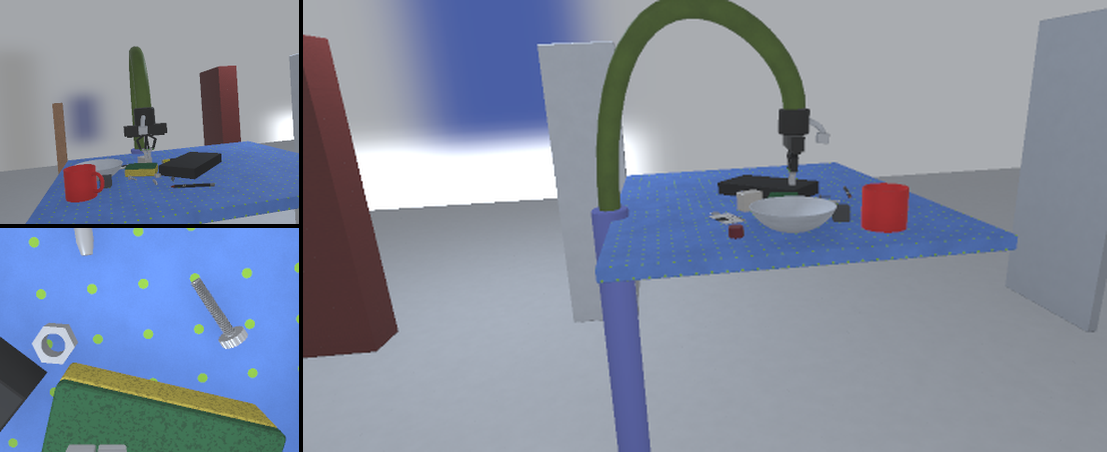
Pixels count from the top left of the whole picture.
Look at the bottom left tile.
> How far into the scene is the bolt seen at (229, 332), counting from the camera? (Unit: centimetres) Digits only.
14.8
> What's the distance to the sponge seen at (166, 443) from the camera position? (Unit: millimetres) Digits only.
135
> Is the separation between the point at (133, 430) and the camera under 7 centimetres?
no
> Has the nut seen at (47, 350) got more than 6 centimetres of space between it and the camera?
yes
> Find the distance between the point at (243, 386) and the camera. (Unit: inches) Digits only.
6.5
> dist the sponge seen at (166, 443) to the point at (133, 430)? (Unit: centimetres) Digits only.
1.7
